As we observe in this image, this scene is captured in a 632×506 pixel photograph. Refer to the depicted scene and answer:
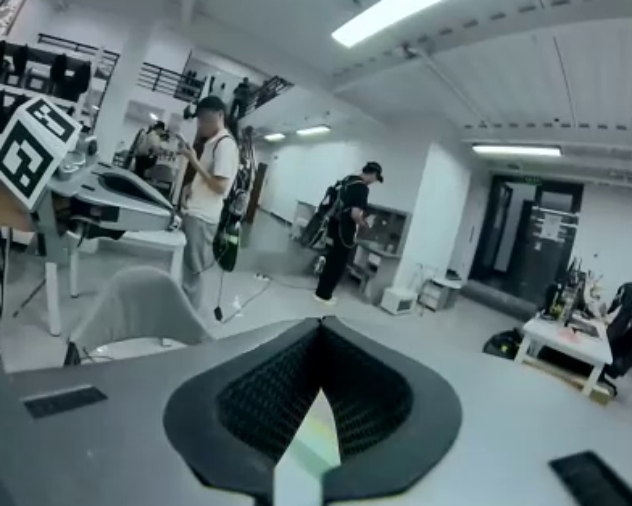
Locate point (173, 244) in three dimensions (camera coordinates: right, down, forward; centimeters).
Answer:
(-82.4, -2.6, 132.7)

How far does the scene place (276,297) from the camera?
2857mm

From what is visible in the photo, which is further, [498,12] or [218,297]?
[218,297]

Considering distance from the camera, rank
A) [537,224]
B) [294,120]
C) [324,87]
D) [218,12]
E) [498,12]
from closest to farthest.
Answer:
[498,12], [218,12], [324,87], [537,224], [294,120]

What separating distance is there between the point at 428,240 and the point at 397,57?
98.75 inches

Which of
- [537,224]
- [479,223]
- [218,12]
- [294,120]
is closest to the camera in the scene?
[218,12]

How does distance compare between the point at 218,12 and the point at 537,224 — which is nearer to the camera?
the point at 218,12

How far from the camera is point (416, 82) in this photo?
7.500ft

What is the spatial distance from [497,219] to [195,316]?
5.188 meters

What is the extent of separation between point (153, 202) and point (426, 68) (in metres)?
2.854

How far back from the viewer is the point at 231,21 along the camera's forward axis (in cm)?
189.8

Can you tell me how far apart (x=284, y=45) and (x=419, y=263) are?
3457 millimetres

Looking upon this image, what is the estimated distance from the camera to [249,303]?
253.5 cm

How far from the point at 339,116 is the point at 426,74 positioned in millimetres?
2431

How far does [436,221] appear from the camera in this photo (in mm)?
3388

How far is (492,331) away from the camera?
295.2 cm

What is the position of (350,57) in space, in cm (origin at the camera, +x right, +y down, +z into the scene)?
(37.7, -217.9, 217.0)

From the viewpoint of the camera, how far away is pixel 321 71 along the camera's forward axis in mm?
2657

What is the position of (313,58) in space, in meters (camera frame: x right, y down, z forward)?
(-0.057, -2.353, 2.396)

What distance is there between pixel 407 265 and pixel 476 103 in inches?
91.35

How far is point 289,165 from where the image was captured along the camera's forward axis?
19.051ft

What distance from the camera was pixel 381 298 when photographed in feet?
10.865

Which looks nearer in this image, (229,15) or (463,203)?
(229,15)
